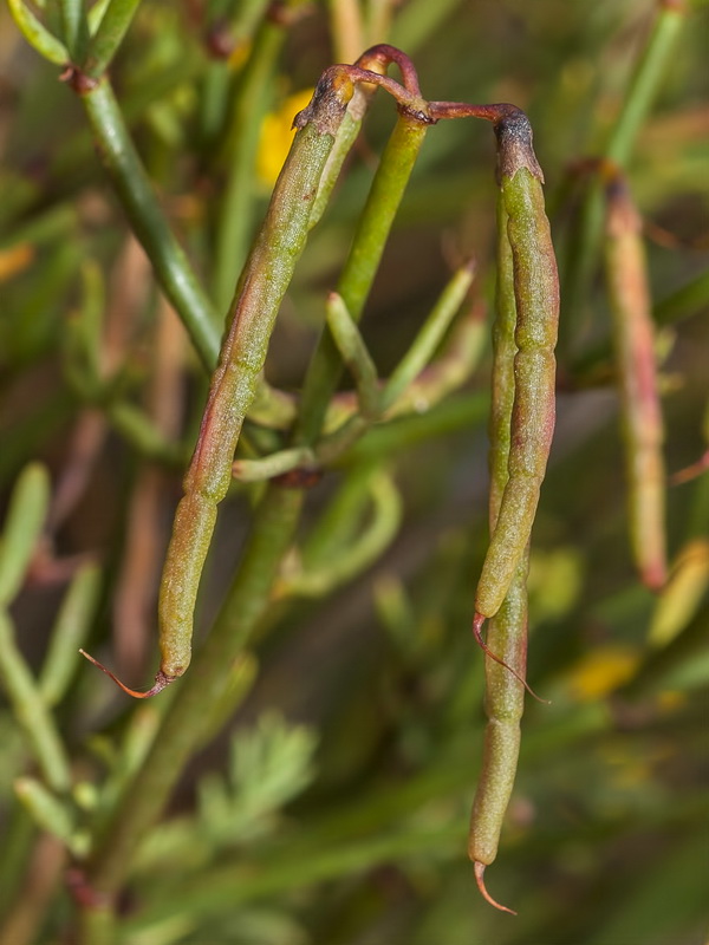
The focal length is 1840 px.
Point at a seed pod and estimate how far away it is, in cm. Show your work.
Pixel: (242, 369)
Edges: (148, 695), (337, 66)
Size in the image = √((337 - 148)² + (695 - 66)²) = 657 px
True size ≈ 2.7 cm
Distance = focal length × true size / size in the image = 1840 × 2.7 / 657 = 7.6 cm
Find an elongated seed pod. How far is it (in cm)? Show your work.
Pixel: (515, 600)
Edges: (498, 907), (503, 199)
Size in the image = √((503 - 498)² + (907 - 199)²) = 708 px
True size ≈ 3.0 cm
Distance = focal length × true size / size in the image = 1840 × 3.0 / 708 = 7.8 cm
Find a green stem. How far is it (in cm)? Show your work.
Pixel: (197, 691)
Edges: (80, 939), (297, 489)
Size in the image = √((297 - 80)² + (939 - 489)²) = 500 px
True size ≈ 2.5 cm
Distance = focal length × true size / size in the image = 1840 × 2.5 / 500 = 9.2 cm
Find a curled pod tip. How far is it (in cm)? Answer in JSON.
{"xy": [134, 692], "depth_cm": 7.7}
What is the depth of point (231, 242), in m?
0.114
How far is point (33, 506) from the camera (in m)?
0.106
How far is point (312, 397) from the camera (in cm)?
8.6
